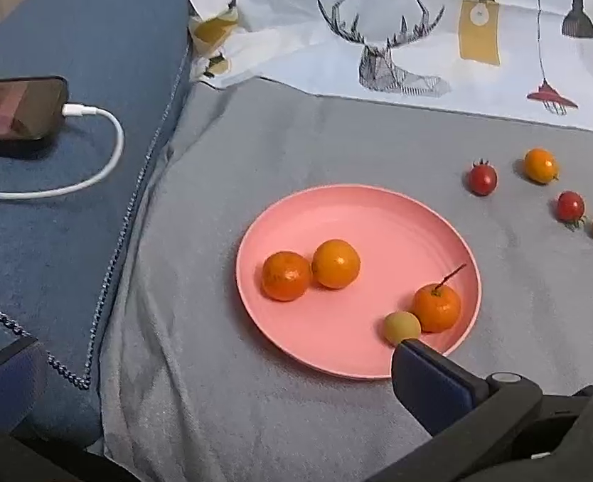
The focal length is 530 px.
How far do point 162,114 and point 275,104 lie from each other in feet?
0.466

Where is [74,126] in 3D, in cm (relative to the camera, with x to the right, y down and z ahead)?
(-15.5, -8.1, 34.3)

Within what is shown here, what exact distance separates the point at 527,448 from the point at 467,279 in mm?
350

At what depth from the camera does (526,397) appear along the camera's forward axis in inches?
3.65

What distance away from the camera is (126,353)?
1.188 feet

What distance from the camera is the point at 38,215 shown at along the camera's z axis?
29.5 cm

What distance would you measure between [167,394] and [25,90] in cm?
23.6

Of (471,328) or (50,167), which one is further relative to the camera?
(471,328)

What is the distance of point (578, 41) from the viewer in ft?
2.256

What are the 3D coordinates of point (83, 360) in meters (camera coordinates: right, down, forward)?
(-0.137, 0.080, 0.319)

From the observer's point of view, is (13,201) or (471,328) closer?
(13,201)

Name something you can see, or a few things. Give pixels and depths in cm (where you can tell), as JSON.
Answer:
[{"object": "pale yellow fruit", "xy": [400, 327]}, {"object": "pink plate", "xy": [380, 210], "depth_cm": 48.5}, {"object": "stem", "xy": [447, 278], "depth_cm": 43.2}, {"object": "orange tomato", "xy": [541, 165], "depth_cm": 53.1}, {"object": "blue armrest", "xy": [38, 180], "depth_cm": 30.2}, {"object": "backrest", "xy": [451, 25], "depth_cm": 70.6}]

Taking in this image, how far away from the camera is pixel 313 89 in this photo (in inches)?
25.26

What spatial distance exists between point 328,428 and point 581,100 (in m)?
0.596

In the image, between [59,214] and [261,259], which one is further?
[261,259]

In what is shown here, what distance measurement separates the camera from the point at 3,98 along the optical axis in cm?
31.7

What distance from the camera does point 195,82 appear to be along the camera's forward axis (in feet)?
2.123

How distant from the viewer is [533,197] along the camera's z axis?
53.0 cm
